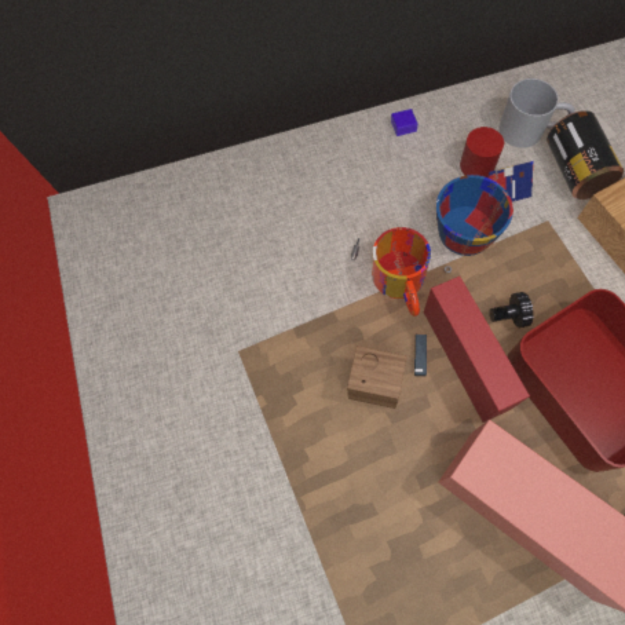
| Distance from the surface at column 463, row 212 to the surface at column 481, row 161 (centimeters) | 8 |
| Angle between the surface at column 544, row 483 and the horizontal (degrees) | 0 |
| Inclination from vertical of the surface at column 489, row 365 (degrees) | 90 |
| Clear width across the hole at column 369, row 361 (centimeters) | 2 |
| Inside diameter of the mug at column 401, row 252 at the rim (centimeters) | 7 |
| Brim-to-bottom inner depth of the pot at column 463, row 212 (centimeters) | 6 |
